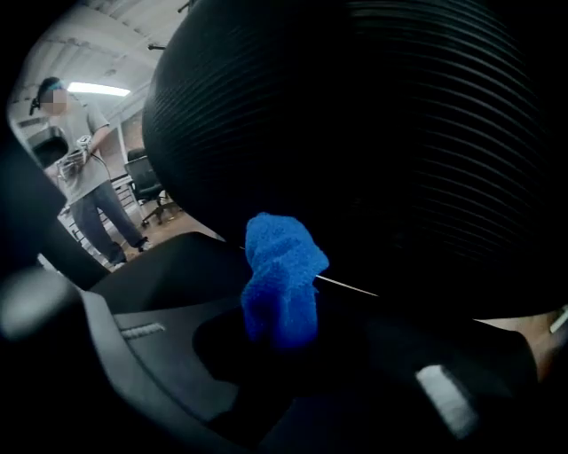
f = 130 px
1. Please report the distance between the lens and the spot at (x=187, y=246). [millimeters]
About 167 millimeters.
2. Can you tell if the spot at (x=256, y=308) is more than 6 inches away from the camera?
Nope
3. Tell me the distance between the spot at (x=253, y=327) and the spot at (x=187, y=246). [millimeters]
roughly 161 millimeters
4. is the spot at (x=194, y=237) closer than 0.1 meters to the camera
Nope
